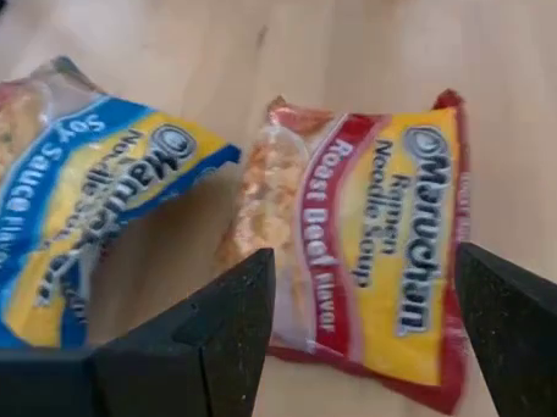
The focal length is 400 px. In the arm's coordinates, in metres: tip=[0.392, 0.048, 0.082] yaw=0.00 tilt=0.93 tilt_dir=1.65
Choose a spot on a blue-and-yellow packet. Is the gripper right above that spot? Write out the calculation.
Blue-and-yellow packet: pixel (64, 157)
Going straight down, the gripper lands at: (365, 331)
Gap right in the picture ≈ -0.122 m
Gap up in the picture ≈ 0.062 m
Picture right, in the arm's axes = (cos(yaw), sin(yaw)) = (cos(0.00), sin(0.00)) = (1.000, 0.000)
Picture up, in the arm's axes = (-sin(yaw), cos(yaw)) = (0.000, 1.000)
Move = gap right × picture right + gap up × picture up = -0.122 × (1.000, 0.000) + 0.062 × (0.000, 1.000) = (-0.122, 0.062) m
Target = tip + move = (0.392, 0.048) + (-0.122, 0.062) = (0.270, 0.110) m
Distance to move = √((-0.122)² + 0.062²) = 0.137 m
Lined up (within 0.02 m)? 0.137 ≥ 0.02, so no
